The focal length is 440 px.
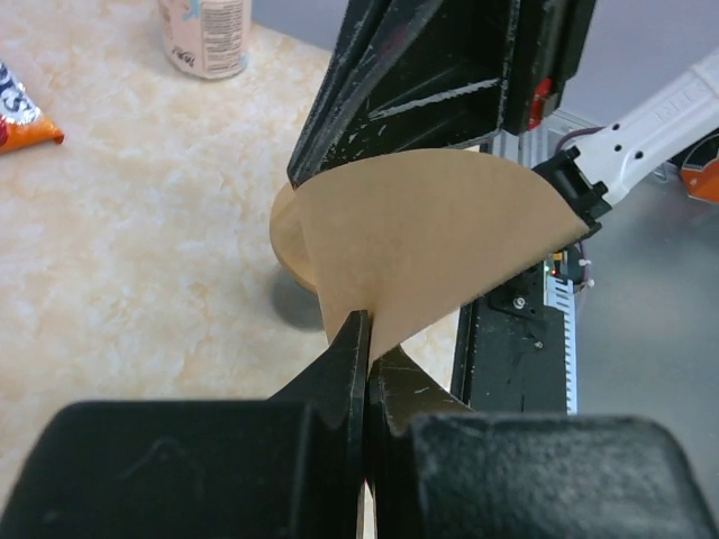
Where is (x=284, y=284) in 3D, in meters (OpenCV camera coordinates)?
(-0.085, 0.015, 0.466)

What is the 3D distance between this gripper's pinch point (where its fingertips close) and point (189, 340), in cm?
31.7

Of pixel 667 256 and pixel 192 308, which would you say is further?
pixel 667 256

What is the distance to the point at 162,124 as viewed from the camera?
1.701 feet

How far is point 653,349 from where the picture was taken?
0.553 meters

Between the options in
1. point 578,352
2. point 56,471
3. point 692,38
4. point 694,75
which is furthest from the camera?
point 692,38

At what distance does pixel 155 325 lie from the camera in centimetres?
41.2

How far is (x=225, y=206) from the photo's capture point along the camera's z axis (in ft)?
1.608

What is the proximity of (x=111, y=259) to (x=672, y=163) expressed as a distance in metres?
0.859

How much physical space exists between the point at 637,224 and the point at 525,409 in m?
0.381

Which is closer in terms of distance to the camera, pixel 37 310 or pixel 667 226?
pixel 37 310

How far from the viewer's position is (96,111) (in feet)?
1.648

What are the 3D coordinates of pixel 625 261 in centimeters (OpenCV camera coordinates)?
(36.7, -1.3, 61.4)

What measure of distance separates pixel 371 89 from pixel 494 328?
41.4cm

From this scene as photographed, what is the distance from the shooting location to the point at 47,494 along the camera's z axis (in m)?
0.030

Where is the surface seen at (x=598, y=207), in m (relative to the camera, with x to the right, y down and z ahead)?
(0.231, -0.062, 0.432)

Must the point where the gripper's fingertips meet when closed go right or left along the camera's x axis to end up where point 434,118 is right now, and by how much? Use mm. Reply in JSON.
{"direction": "right", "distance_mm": 25}

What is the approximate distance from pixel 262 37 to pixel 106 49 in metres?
0.207

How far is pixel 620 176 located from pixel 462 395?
0.269 metres

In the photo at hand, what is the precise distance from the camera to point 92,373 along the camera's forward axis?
379 millimetres

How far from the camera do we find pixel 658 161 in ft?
1.344

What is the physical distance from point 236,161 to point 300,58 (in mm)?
219

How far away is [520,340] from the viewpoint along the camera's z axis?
0.504 m

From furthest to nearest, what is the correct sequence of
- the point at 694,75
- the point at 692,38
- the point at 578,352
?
1. the point at 692,38
2. the point at 578,352
3. the point at 694,75

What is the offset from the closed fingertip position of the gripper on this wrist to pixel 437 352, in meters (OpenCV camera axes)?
(0.077, 0.070, 0.327)

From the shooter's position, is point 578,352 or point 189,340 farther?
point 578,352

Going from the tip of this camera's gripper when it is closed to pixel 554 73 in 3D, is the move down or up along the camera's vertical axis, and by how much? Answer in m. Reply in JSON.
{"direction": "up", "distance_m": 0.088}
